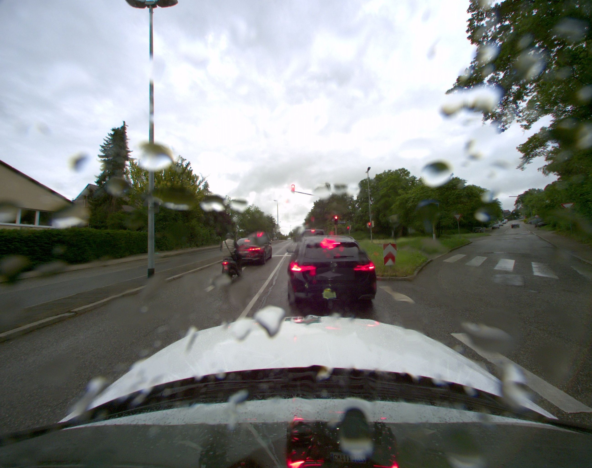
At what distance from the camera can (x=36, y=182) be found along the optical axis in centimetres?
1894

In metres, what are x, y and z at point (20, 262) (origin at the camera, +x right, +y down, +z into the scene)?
(-14.32, 1.50, 11.36)

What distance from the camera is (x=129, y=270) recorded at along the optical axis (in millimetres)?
11206

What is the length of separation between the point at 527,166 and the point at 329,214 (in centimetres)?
4407

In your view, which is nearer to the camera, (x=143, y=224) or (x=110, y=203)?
(x=143, y=224)

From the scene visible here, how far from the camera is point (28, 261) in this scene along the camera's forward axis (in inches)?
456

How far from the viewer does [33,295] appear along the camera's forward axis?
6570 millimetres

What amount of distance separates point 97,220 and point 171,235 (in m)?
7.85

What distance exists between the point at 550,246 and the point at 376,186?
35033 mm

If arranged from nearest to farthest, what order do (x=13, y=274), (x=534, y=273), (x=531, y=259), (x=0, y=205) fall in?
(x=534, y=273)
(x=531, y=259)
(x=13, y=274)
(x=0, y=205)

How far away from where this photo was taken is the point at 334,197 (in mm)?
61405

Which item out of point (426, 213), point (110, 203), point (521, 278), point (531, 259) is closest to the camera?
point (521, 278)

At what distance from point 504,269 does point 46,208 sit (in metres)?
32.1

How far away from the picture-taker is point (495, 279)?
22.2 ft

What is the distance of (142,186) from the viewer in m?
23.7

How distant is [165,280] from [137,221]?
19062mm

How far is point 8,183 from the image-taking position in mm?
17588

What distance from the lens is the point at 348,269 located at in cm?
424

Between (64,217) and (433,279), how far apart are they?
29.6 m

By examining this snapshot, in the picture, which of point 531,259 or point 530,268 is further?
point 531,259

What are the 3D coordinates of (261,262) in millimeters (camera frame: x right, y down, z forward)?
(-1980, 1485, 11290)

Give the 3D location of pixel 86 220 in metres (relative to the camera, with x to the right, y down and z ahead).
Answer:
(-27.26, -1.49, 28.31)

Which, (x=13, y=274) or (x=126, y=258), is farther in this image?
(x=126, y=258)
